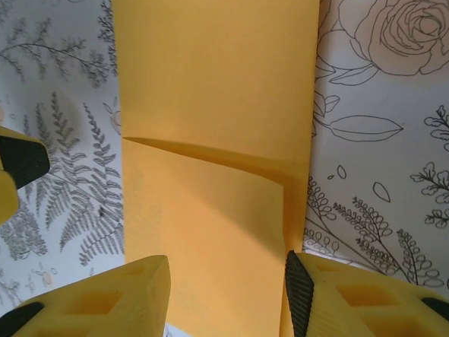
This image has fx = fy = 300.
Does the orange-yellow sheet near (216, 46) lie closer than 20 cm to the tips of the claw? yes
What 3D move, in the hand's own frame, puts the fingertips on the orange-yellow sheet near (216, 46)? left: 0.4 cm, up: 6.1 cm, forward: 5.0 cm
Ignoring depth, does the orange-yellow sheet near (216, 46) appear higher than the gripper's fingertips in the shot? yes
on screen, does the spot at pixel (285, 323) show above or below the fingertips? below
